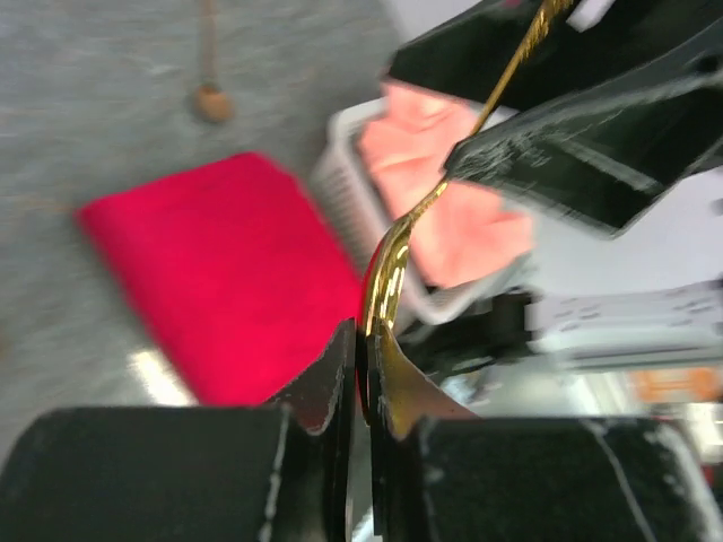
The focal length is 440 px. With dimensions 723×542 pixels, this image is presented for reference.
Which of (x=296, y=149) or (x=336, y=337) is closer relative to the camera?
(x=336, y=337)

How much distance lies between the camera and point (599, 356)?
2.818 feet

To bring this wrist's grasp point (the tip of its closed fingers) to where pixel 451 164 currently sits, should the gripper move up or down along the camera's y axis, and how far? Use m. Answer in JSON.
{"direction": "up", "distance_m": 0.055}

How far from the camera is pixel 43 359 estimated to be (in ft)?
1.126

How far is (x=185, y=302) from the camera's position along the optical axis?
396 mm

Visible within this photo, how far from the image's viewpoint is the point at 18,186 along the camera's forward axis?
1.172ft

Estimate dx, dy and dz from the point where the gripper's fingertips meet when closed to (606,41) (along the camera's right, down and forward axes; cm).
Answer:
(10.3, -11.8, 3.8)

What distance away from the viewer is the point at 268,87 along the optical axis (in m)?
0.552

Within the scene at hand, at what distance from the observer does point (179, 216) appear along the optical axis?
16.26 inches

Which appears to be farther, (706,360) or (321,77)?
(706,360)

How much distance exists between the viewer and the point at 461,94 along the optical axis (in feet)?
0.686

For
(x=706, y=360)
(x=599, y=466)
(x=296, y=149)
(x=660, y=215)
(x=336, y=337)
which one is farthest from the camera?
(x=706, y=360)

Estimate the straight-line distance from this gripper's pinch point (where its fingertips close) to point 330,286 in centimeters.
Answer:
35.3

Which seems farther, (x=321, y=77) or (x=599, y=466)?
(x=321, y=77)

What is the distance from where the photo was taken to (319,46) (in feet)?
2.069

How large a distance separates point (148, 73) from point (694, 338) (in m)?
0.636

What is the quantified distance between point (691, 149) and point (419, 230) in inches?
14.63

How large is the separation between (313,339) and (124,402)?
184mm

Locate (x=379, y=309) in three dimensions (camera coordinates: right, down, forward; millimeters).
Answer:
(3, 12, 138)

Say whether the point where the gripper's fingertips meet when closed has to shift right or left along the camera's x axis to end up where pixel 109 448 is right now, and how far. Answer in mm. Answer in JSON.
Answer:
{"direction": "left", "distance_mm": 17}

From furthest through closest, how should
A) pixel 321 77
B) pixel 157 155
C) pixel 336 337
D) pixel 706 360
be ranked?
pixel 706 360, pixel 321 77, pixel 157 155, pixel 336 337

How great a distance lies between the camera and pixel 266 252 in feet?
1.520

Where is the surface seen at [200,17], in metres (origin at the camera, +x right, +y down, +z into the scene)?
(-0.194, -0.296, 0.509)

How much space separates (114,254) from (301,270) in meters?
0.181

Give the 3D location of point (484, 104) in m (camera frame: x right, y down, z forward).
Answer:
(0.057, -0.083, 0.218)

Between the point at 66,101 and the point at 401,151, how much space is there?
337 mm

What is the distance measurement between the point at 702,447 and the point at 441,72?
1.506 m
